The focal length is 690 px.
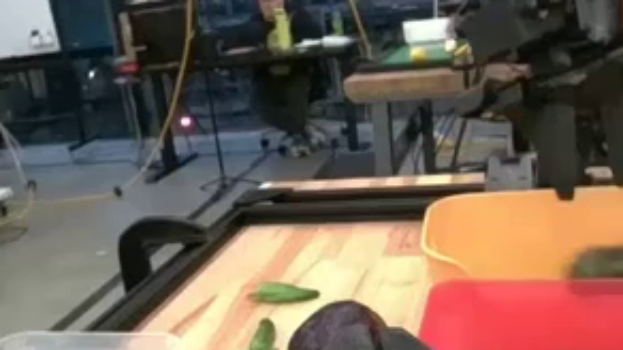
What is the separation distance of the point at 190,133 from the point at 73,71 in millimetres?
947

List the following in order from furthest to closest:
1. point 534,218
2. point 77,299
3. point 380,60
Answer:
point 77,299 > point 380,60 > point 534,218

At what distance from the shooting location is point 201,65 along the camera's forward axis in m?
4.357

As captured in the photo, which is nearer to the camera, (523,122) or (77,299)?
(523,122)

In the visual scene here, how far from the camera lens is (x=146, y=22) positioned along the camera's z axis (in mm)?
4321

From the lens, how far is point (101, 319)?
570 mm

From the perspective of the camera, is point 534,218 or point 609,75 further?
point 534,218

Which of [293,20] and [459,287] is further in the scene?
[293,20]

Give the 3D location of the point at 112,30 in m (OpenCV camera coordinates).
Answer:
(-1.340, -0.958, 4.741)

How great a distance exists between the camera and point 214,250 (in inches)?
28.97

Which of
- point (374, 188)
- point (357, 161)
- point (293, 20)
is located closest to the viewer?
point (374, 188)

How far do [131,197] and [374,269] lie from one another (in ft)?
13.330

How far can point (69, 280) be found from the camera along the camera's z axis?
3.316 meters

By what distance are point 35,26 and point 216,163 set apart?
145.6 centimetres

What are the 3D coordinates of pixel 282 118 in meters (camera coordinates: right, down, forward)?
(-0.186, -0.355, 4.516)

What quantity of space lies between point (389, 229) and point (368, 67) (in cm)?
156.6

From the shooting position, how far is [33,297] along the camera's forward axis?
3.142 m

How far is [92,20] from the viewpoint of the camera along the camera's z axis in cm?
472.9

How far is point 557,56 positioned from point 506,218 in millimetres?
166

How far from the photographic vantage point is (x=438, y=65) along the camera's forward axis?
7.142 ft

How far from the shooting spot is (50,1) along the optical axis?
15.153ft

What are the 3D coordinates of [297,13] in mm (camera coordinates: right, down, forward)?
(-88, -997, 4443)

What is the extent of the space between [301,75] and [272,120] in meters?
0.351
